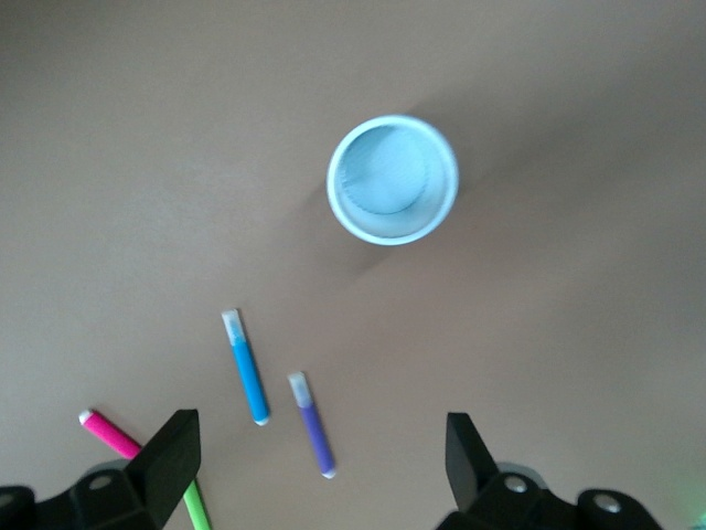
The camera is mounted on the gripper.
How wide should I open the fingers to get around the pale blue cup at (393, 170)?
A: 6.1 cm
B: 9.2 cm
B
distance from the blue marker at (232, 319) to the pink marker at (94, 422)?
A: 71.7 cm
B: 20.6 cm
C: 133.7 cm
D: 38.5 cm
B
